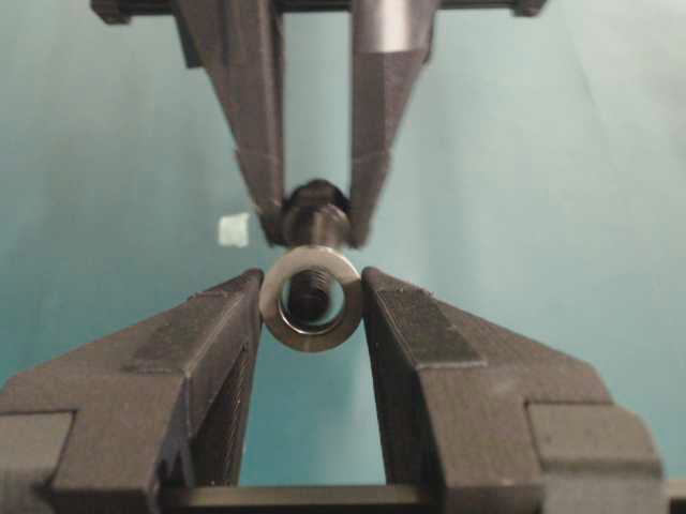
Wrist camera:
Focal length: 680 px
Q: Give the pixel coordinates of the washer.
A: (312, 299)
